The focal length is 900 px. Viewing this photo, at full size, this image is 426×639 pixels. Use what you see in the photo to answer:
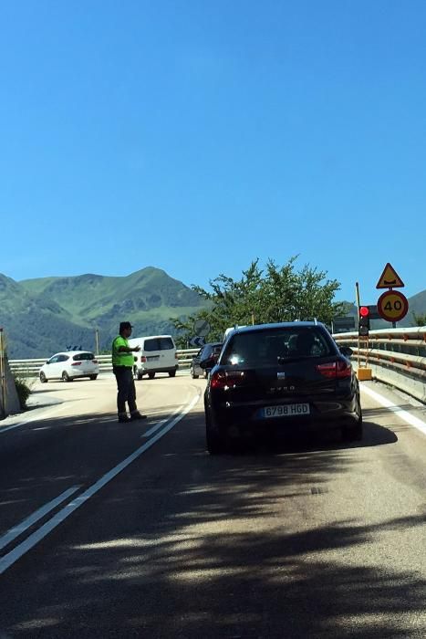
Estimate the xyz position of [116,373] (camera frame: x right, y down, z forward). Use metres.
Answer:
(-1.81, 1.02, 16.91)

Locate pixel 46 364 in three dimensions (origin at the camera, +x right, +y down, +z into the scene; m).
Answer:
(-8.63, 2.35, 46.94)

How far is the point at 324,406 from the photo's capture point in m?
10.4

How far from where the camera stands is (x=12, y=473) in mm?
10109

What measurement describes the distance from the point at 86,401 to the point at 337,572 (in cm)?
2080

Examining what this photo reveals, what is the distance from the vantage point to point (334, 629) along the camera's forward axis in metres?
3.99

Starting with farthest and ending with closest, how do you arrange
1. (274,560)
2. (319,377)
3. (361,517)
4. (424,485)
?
1. (319,377)
2. (424,485)
3. (361,517)
4. (274,560)

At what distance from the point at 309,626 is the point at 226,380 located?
6.44 metres

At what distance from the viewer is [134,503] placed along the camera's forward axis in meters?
7.47

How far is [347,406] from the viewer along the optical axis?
34.1ft

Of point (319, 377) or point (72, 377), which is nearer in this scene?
point (319, 377)

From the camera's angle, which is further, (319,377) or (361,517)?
(319,377)

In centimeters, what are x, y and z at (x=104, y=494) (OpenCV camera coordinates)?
(-97, 156, 806)

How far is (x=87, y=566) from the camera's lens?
17.7 ft

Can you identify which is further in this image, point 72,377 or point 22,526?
point 72,377

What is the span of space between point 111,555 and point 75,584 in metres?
0.65

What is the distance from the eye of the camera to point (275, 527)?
6.19 metres

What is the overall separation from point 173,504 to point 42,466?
368 centimetres

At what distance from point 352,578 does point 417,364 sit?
1148cm

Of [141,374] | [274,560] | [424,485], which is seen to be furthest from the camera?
[141,374]

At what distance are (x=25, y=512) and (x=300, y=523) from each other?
7.93 ft

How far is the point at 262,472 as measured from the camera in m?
8.93

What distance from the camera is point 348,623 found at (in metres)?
4.06
